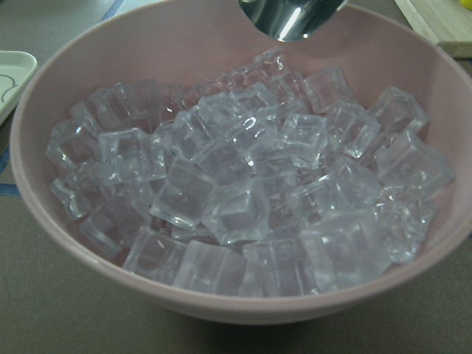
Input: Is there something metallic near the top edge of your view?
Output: Yes, a shiny metal object is visible there.
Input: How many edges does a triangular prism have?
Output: Nine edges
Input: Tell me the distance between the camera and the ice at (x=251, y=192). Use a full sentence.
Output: The ice at (x=251, y=192) is at a depth of 6.4 inches.
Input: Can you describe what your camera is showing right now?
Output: A pinkish bowl full of clear, ice-like cubes sits on a dark surface, with a shiny metal object poking in at the top.
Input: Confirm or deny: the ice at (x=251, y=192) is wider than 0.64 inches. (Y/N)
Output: Y
